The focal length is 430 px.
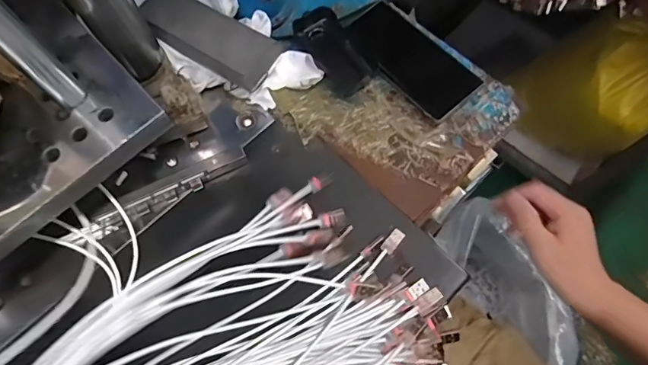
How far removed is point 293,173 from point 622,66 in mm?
738

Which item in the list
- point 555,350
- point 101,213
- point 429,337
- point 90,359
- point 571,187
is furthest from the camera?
point 571,187

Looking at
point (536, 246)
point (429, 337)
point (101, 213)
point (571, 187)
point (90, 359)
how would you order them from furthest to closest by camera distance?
point (571, 187)
point (536, 246)
point (101, 213)
point (429, 337)
point (90, 359)

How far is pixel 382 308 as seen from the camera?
38.2 centimetres

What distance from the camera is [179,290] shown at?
0.355m

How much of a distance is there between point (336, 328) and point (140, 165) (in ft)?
0.874

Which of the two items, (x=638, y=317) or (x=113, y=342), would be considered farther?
(x=638, y=317)

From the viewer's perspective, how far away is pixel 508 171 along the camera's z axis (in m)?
1.320

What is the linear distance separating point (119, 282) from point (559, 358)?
74.6 centimetres

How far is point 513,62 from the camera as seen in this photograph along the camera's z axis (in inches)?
52.50

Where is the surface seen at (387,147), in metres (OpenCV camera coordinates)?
(0.068, -0.037, 0.457)

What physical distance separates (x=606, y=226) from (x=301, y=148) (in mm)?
1159

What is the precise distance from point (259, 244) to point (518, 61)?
1.210 m

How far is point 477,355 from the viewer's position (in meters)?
0.517

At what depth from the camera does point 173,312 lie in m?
0.357

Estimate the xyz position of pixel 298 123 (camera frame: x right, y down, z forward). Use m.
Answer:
(-0.027, -0.064, 0.470)

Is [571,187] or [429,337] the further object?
[571,187]

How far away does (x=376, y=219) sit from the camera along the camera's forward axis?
43.5 cm

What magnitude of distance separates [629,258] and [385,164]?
3.761 feet

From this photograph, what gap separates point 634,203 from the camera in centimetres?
122.3

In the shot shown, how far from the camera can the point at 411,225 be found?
42.8 cm

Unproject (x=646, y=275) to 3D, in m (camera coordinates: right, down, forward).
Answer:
(0.916, 0.264, 1.222)
